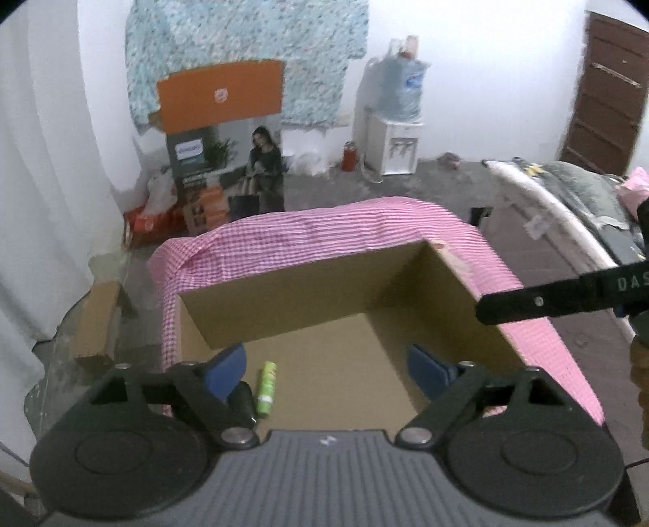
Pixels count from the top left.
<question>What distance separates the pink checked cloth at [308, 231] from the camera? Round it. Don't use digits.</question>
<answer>twenty-one inches</answer>
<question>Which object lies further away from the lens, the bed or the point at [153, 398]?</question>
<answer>the bed</answer>
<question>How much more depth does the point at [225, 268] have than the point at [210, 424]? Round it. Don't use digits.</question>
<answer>seventeen inches</answer>
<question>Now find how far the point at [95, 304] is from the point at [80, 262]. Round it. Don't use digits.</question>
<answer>eighteen inches</answer>
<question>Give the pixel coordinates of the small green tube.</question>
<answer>[266, 389]</answer>
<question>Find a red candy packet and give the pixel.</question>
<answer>no red candy packet in this image</answer>
